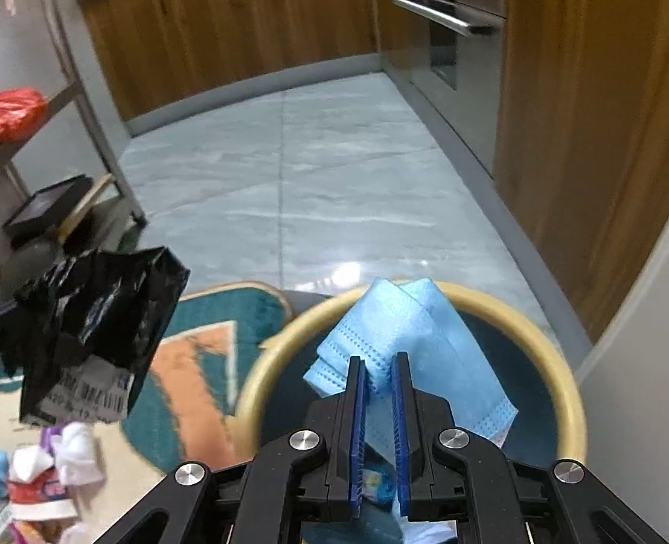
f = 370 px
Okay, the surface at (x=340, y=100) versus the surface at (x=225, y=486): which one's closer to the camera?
The surface at (x=225, y=486).
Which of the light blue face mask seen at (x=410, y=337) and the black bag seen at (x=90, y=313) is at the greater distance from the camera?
The black bag.
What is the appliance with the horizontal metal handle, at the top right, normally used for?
Baking or roasting food
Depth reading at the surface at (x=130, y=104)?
54.8 inches.
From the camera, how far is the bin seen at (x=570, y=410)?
8.4 inches.
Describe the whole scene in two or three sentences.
A black two-fingered gripper holds a light blue face mask over a round bin with a yellow rim. A crumpled black plastic bag and other wrappers are on the left, near a patterned rug and a metal rack. Behind them are a shiny grey tiled floor and wood-look cabinets with a built-in oven.
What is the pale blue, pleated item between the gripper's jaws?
It is a disposable face mask.
